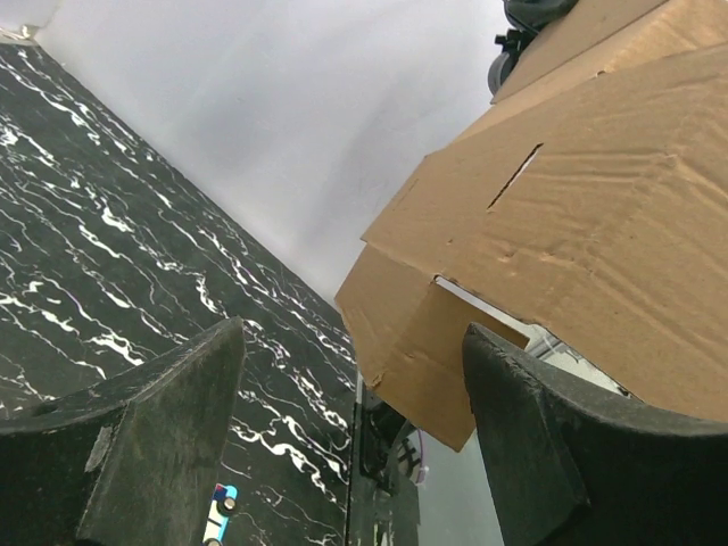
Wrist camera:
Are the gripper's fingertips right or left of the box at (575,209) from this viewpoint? left
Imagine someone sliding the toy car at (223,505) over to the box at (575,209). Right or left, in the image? right
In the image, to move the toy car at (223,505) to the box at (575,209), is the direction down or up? up
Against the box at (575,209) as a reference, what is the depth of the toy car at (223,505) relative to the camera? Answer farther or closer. farther
